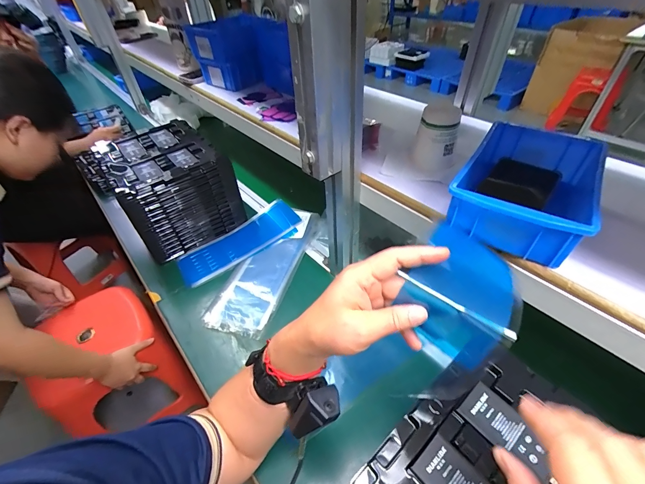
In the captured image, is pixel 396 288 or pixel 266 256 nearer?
pixel 396 288

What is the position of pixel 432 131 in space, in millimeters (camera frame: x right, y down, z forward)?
(157, -158, 435)

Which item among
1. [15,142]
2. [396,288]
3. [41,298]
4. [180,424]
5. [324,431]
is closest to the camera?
[396,288]

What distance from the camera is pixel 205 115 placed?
1.128 metres

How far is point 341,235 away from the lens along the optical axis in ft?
1.751

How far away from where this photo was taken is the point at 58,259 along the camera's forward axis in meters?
1.257

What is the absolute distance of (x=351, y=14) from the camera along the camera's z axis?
314 millimetres

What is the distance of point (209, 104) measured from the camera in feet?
2.414

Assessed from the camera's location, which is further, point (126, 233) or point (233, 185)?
point (126, 233)

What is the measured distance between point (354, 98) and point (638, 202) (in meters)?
0.414

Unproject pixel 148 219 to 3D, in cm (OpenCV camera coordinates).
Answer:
(-33.1, -4.3, 58.0)

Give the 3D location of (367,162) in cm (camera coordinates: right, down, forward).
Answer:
(7.1, -12.8, 48.9)

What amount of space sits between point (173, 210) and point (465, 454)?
592 mm

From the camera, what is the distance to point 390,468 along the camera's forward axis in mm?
270

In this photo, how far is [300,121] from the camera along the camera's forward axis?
1.228 ft

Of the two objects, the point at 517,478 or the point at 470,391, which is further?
the point at 470,391

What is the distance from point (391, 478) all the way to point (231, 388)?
0.622 ft

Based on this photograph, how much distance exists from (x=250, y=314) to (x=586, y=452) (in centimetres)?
46.6

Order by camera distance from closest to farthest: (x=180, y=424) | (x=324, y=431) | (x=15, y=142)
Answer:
(x=180, y=424) → (x=324, y=431) → (x=15, y=142)

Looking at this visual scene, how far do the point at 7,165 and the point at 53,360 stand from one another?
0.398 metres

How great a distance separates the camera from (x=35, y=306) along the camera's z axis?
32.98 inches

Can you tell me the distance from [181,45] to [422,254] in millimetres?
888

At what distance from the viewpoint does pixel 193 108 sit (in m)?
1.100
